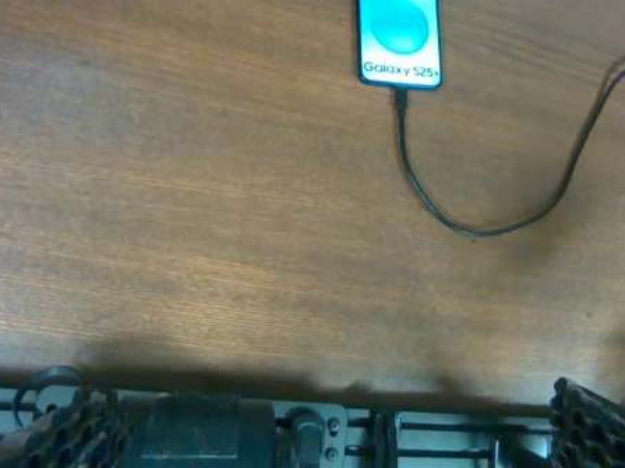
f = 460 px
Prompt: Which ways, and how much each, should the gripper shift so its fingertips land on the phone located at column 399, row 25?
Response: 0.050 metres right, 0.076 metres up, 0.372 metres forward

